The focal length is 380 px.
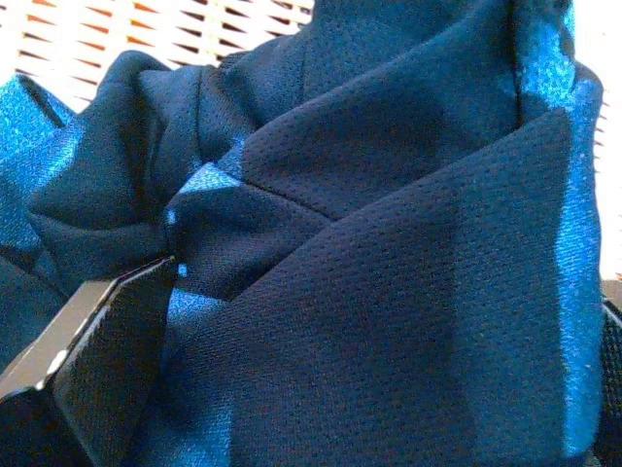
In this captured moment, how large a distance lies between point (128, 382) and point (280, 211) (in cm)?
4.6

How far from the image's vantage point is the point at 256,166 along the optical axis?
7.4cm

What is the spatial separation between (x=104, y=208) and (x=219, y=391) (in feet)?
0.15

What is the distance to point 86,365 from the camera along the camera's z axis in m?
0.06

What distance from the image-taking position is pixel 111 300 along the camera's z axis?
0.234ft

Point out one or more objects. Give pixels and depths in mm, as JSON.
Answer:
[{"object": "navy garment", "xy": [390, 242], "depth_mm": 58}]

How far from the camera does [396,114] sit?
0.07m

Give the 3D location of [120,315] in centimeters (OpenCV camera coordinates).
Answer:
(-3.6, 1.6, 7.3)

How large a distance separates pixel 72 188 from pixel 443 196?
76 millimetres

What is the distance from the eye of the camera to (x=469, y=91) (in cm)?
7.1

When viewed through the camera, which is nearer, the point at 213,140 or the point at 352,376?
the point at 352,376

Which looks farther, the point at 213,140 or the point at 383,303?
the point at 213,140

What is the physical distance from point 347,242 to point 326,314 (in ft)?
0.04

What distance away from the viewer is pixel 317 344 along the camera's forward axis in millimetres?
64

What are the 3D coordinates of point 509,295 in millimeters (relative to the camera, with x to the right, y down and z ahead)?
(30, 9, 57)

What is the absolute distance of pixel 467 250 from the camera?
5.7 cm

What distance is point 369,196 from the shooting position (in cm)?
7.2
